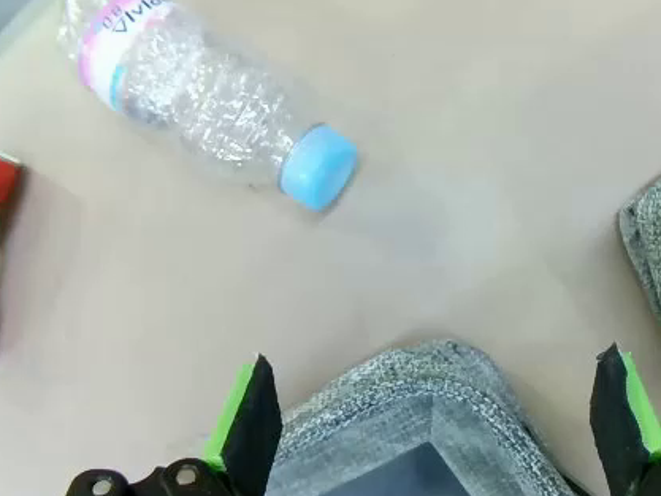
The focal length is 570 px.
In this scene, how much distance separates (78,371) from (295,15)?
0.217 metres

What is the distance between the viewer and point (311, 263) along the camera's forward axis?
0.834ft

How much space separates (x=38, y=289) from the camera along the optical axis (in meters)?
0.300

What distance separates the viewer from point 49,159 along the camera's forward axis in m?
0.303

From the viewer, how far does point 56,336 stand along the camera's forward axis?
294 mm

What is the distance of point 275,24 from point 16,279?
20.7 centimetres

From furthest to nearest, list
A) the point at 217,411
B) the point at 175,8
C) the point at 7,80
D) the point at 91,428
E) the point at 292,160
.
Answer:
the point at 7,80
the point at 91,428
the point at 217,411
the point at 175,8
the point at 292,160

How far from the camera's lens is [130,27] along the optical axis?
0.760ft

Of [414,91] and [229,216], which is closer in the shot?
[414,91]

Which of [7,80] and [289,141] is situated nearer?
[289,141]

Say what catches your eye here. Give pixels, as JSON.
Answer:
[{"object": "clear bottle", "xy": [195, 94]}]

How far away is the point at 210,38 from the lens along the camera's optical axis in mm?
244

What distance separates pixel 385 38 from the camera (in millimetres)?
251

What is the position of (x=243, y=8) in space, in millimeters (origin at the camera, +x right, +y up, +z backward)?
(-47, 120, -273)

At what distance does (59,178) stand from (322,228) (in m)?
0.160

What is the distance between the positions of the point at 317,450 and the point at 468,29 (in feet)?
0.648

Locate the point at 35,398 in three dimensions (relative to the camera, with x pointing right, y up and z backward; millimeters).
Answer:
(-173, -88, -298)

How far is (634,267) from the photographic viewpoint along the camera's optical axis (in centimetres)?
21.1
